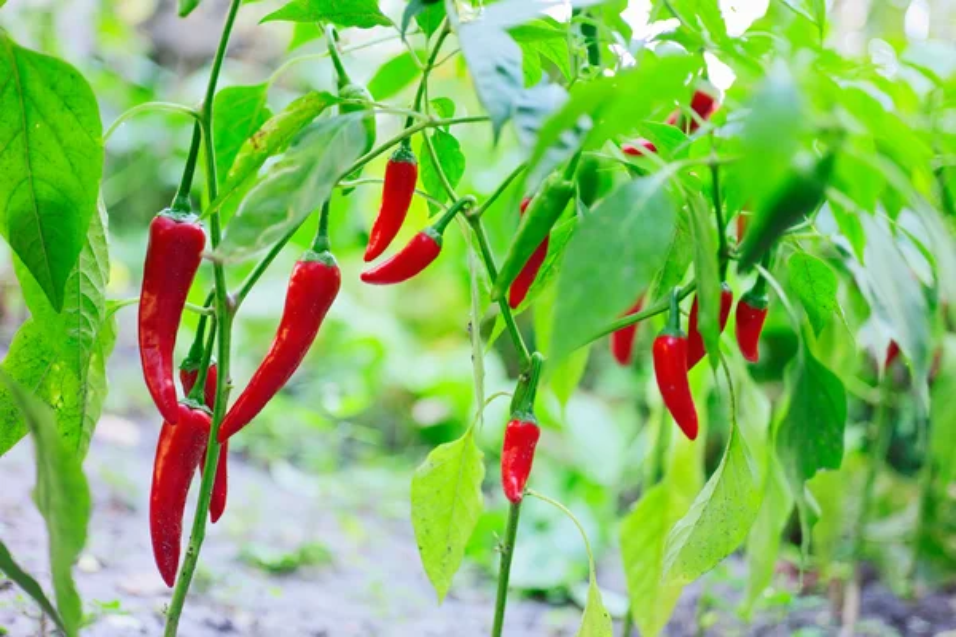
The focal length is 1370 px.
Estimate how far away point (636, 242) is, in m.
0.476
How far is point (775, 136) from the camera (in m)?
0.425
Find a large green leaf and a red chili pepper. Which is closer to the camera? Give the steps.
Large green leaf: pixel (611, 260), depth ~ 47.2 cm
Red chili pepper: pixel (166, 300), depth ~ 61.7 cm
Comparison: 47.2 < 61.7
Closer to the camera: large green leaf
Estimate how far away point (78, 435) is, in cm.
63.5
